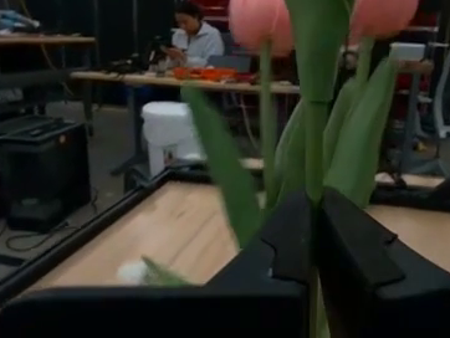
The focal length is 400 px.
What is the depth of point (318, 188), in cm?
10.1
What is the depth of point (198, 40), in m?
3.351
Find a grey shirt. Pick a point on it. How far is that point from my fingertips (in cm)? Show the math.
Where the fingertips would meet: at (319, 208), depth ≈ 11.0 cm
Grey shirt: at (203, 45), depth ≈ 335.0 cm
Ahead = object depth - fingertip depth = 335.0 - 11.0 = 324.0 cm
Right of the fingertips ≈ -66.7 cm
Down from the fingertips ≈ -79.0 cm
Total distance = sqrt(ahead^2 + right^2 + down^2) = sqrt(324.0^2 + (-66.7)^2 + (-79.0)^2) = 340.1 cm
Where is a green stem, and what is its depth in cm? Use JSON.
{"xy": [317, 108], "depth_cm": 9.9}
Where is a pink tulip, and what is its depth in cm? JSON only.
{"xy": [259, 10], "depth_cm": 15.8}
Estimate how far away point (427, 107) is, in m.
3.076
